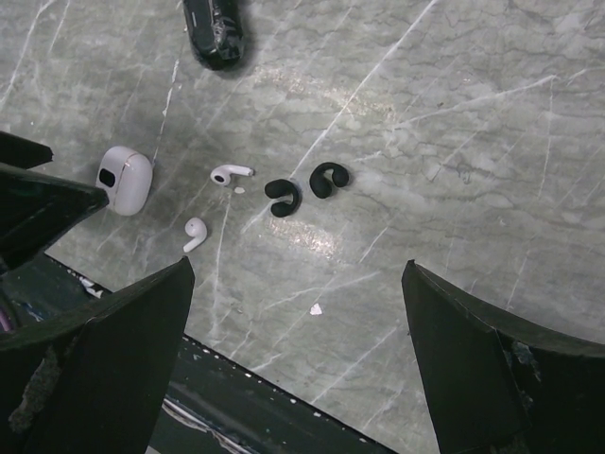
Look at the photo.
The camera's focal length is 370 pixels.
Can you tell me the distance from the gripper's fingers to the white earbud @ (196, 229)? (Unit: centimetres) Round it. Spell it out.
sixteen centimetres
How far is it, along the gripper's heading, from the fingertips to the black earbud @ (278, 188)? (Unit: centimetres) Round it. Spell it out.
eleven centimetres
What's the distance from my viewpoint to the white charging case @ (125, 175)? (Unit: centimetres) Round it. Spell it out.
twenty-nine centimetres
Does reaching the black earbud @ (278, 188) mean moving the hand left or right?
left
